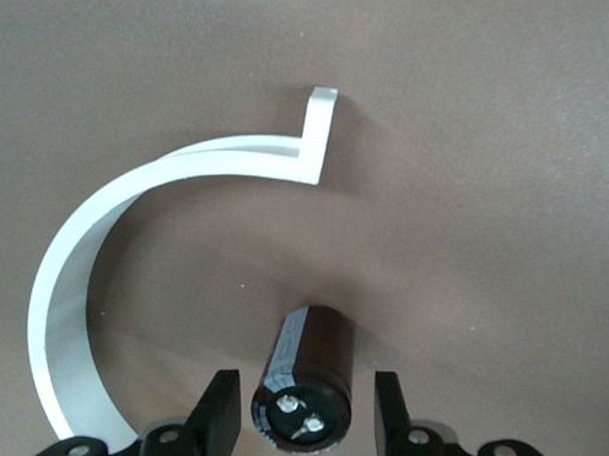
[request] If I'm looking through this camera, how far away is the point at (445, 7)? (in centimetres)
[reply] 14.2 cm.
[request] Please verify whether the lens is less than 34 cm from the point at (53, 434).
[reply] Yes.
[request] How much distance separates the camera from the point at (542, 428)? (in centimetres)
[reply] 17.6 cm.
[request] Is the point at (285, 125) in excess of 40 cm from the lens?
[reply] No.
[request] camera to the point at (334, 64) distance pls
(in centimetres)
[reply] 15.0 cm.
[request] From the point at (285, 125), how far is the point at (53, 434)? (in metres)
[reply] 0.167 m.
